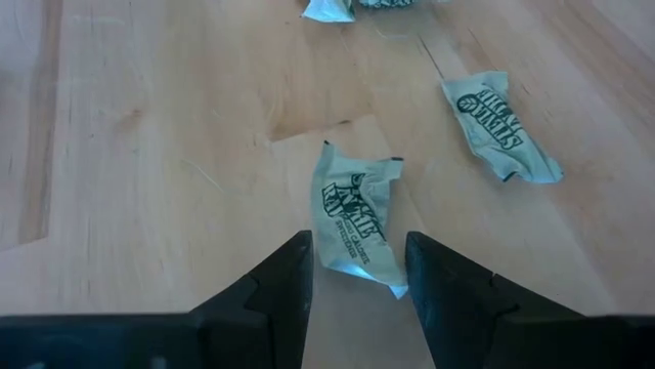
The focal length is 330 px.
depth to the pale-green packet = 11.0 cm
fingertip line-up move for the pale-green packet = 0.1 cm to the left, 1.0 cm up
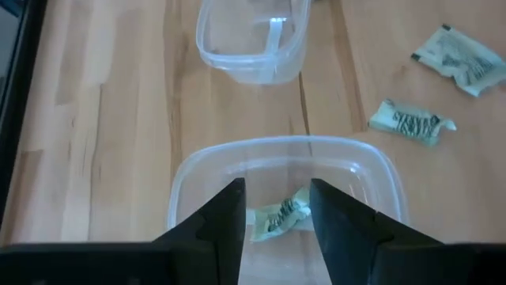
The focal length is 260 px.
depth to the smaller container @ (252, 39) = 24.6 cm
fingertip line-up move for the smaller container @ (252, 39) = 1.3 cm to the left, 6.6 cm up
